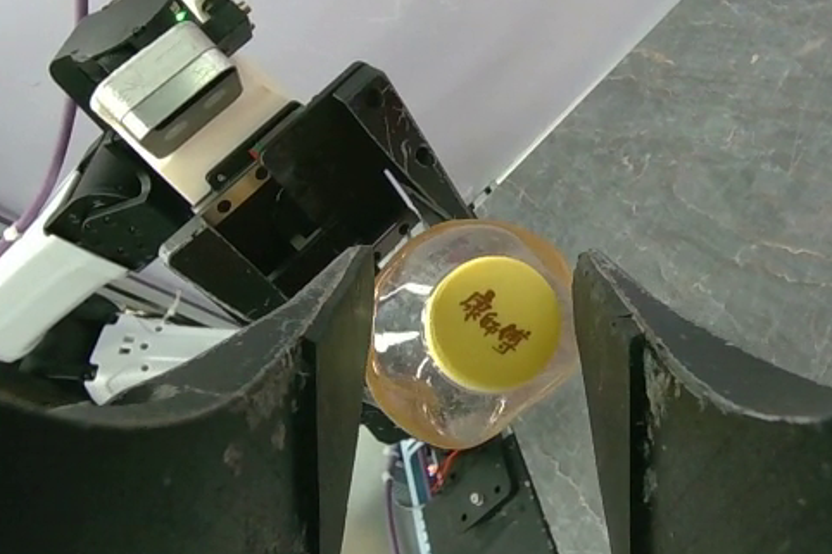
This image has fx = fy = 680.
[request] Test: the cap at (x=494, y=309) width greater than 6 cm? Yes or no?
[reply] no
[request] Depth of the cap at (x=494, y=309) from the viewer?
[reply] Roughly 150 mm.
